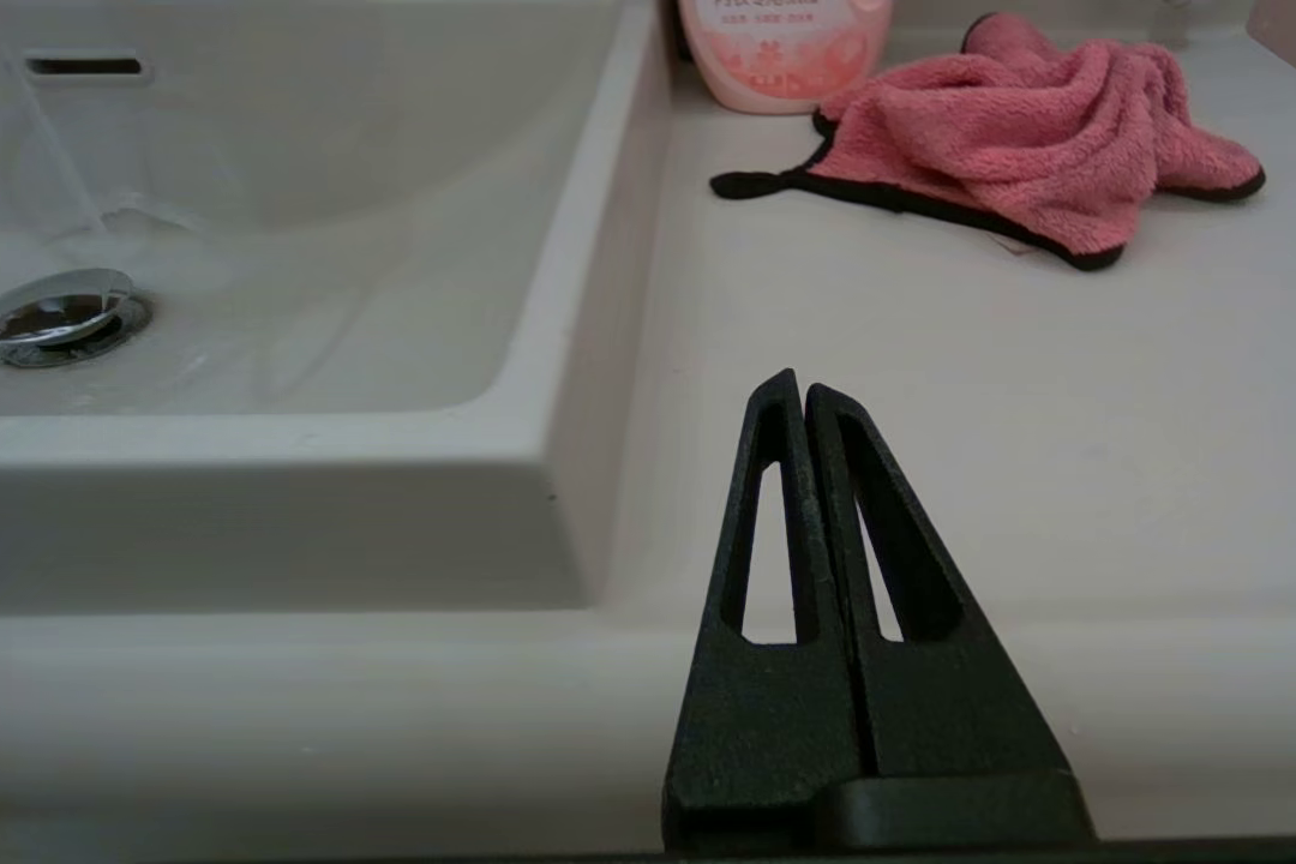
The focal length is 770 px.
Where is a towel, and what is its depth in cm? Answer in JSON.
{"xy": [1027, 132], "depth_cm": 29.8}
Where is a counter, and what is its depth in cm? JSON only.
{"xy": [1182, 420], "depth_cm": 24.3}
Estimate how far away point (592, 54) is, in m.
0.383
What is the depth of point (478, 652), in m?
0.183
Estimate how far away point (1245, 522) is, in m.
0.214
